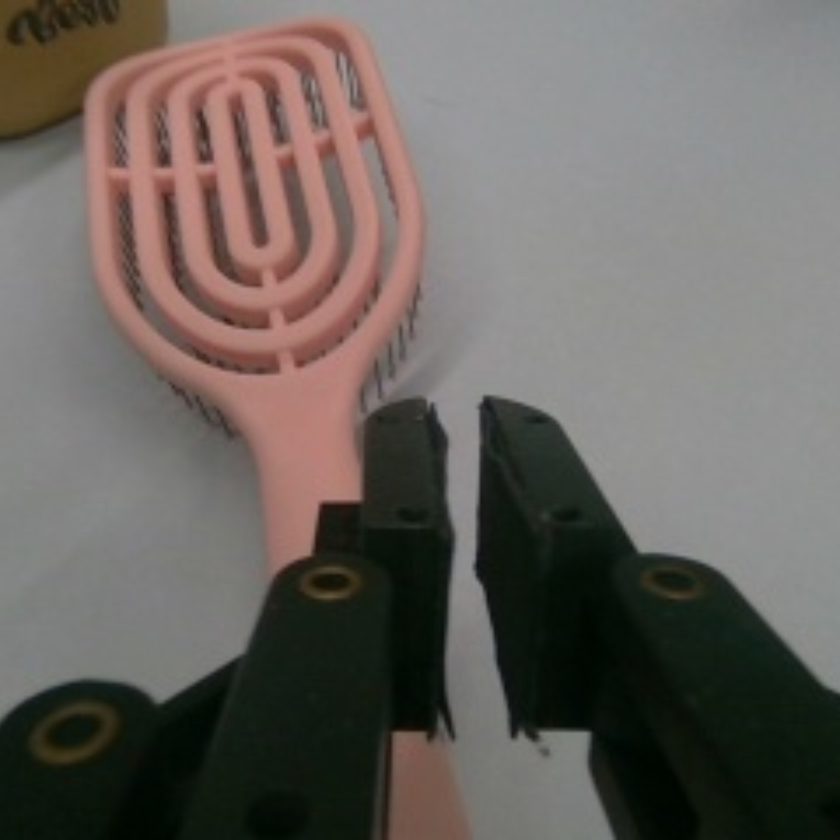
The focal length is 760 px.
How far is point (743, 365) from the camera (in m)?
0.192
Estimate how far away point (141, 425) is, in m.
0.179
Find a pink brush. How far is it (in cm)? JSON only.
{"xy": [253, 194], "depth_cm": 17.6}
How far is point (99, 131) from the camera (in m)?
0.177
